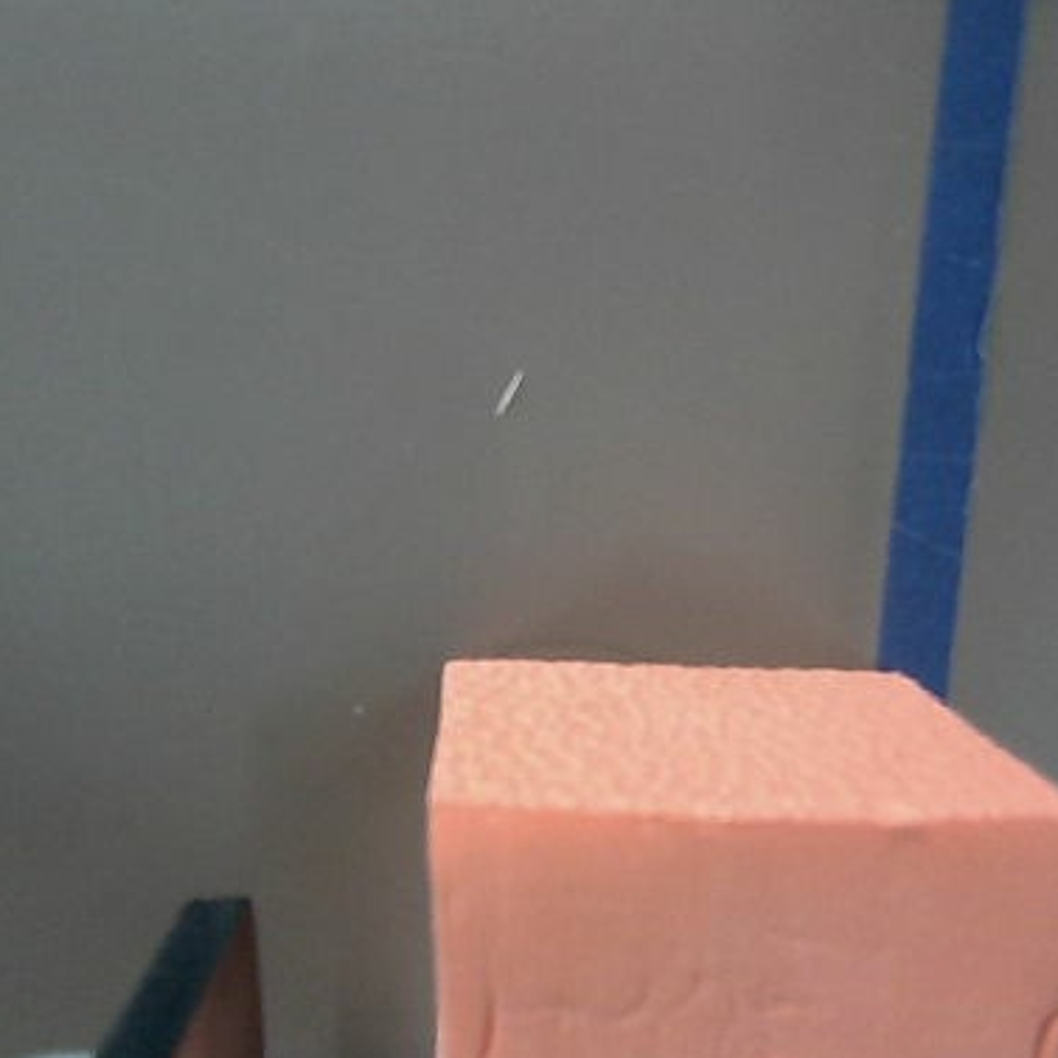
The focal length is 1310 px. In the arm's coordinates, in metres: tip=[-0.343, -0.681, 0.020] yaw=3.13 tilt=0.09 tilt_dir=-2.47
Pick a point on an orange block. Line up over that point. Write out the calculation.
Orange block: at (764, 910)
Going straight down, the gripper lands at: (647, 936)
Error right in the picture ≈ 0.006 m
Error up in the picture ≈ 0.020 m
Picture right, in the arm's axes = (cos(yaw), sin(yaw)) = (cos(3.13), sin(3.13)) = (-1.000, 0.012)
Picture up, in the arm's axes = (-sin(yaw), cos(yaw)) = (-0.012, -1.000)
Move = error right × picture right + error up × picture up = 0.006 × (-1.000, 0.012) + 0.020 × (-0.012, -1.000) = (-0.006, -0.020) m
Goal = tip + move = (-0.343, -0.681) + (-0.006, -0.020) = (-0.349, -0.701) m
Length of the move = √((-0.006)² + (-0.020)²) = 0.021 m
Lined up to begin with (within 0.02 m)? 0.021 ≥ 0.02, so no
